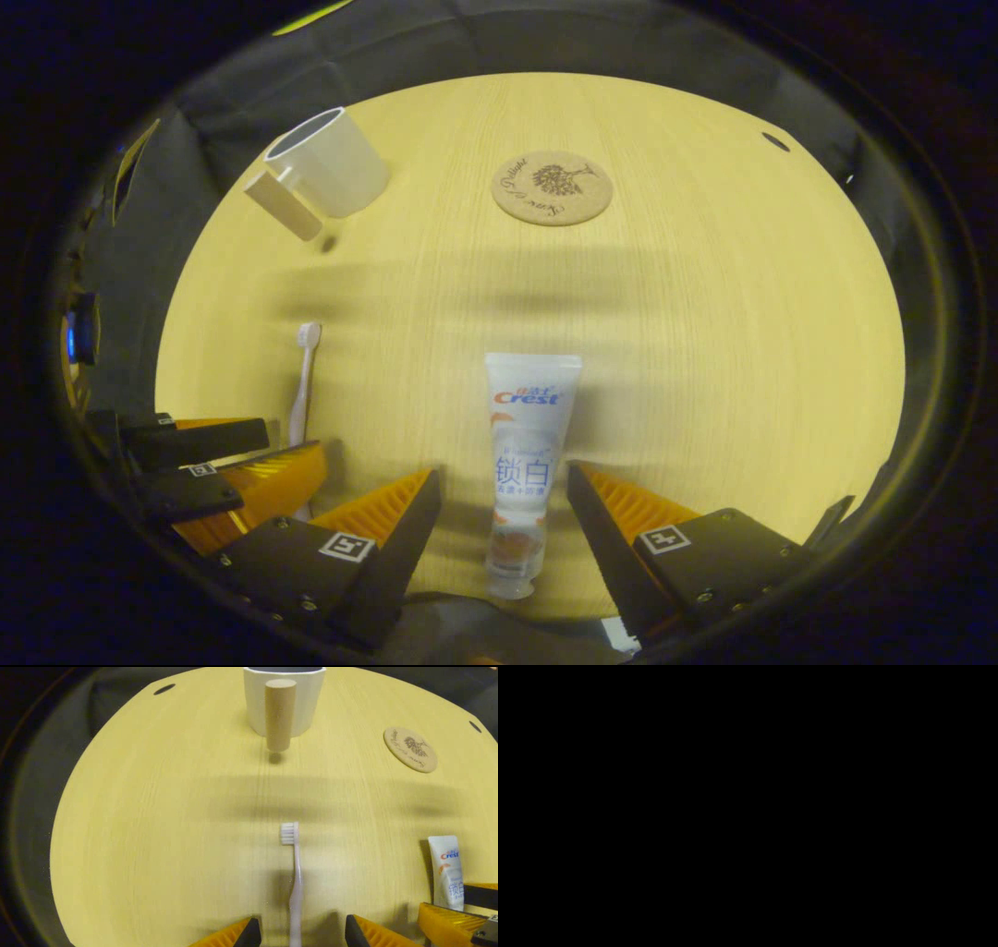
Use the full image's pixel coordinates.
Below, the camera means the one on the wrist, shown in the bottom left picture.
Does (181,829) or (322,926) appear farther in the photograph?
(181,829)

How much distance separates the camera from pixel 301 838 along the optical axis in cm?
16.2

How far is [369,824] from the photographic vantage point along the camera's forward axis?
15.8 cm

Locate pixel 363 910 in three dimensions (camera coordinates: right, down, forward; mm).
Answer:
(94, 100, 123)

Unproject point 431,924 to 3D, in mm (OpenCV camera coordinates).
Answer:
(129, 95, 69)

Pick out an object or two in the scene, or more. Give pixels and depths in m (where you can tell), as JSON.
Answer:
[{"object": "round wooden table", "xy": [163, 813], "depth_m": 0.196}, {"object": "white cup", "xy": [285, 695]}, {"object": "toothpaste", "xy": [446, 871]}, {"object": "pale pink toothbrush", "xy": [295, 905], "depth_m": 0.131}]

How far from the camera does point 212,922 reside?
5.51 inches

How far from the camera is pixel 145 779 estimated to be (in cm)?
22.7

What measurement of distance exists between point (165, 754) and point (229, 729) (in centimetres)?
9.2

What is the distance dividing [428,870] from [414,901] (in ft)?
0.133

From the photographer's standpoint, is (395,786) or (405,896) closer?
(405,896)

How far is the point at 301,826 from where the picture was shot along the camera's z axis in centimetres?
16.7

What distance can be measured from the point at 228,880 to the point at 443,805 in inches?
10.42

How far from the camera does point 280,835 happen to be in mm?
164

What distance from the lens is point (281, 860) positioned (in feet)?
0.509

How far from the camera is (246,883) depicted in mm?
151

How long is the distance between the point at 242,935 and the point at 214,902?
0.170ft
